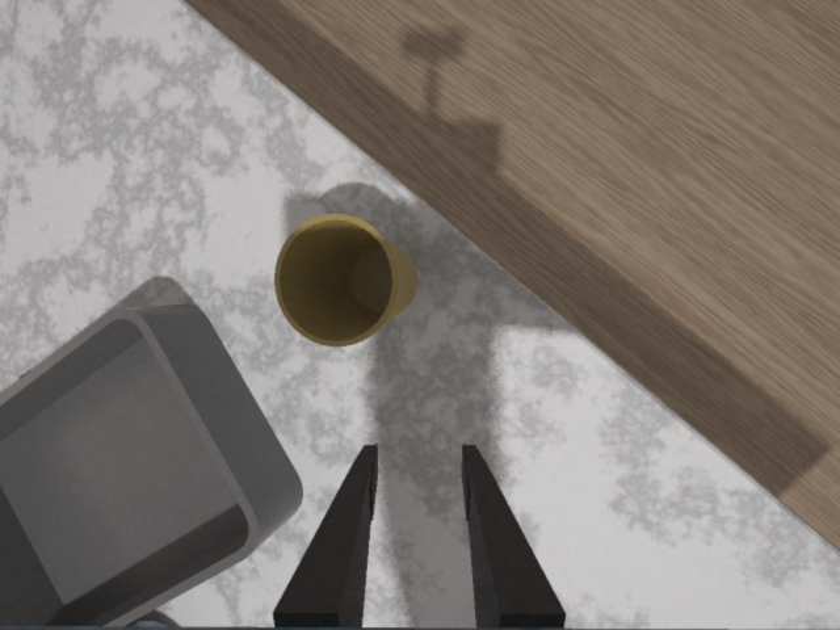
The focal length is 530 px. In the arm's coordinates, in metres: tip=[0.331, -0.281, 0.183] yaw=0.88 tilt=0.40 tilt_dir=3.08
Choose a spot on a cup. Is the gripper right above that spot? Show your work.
Cup: pixel (341, 280)
Going straight down, the gripper lands at: (489, 364)
Gap right in the image ≈ -0.090 m
Gap up in the image ≈ 0.050 m
Image right, in the arm's axes = (cos(yaw), sin(yaw)) = (cos(0.88), sin(0.88)) = (0.637, 0.771)
Image up, in the arm's axes = (-sin(yaw), cos(yaw)) = (-0.771, 0.637)
Move = gap right × image right + gap up × image up = -0.090 × (0.637, 0.771) + 0.050 × (-0.771, 0.637) = (-0.096, -0.038) m
Target = tip + move = (0.331, -0.281) + (-0.096, -0.038) = (0.235, -0.319) m
Distance to move = √((-0.096)² + (-0.038)²) = 0.103 m
Lined up (within 0.02 m)? 0.103 ≥ 0.02, so no
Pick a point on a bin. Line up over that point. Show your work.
Bin: pixel (133, 471)
Going straight down, the gripper lands at: (489, 364)
Gap right in the image ≈ -0.259 m
Gap up in the image ≈ -0.091 m
Image right, in the arm's axes = (cos(yaw), sin(yaw)) = (cos(0.88), sin(0.88)) = (0.637, 0.771)
Image up, in the arm's axes = (-sin(yaw), cos(yaw)) = (-0.771, 0.637)
Move = gap right × image right + gap up × image up = -0.259 × (0.637, 0.771) + (-0.091) × (-0.771, 0.637) = (-0.095, -0.258) m
Target = tip + move = (0.331, -0.281) + (-0.095, -0.258) = (0.236, -0.539) m
Distance to move = √((-0.095)² + (-0.258)²) = 0.275 m
Lined up already (within 0.02 m)? 0.275 ≥ 0.02, so no
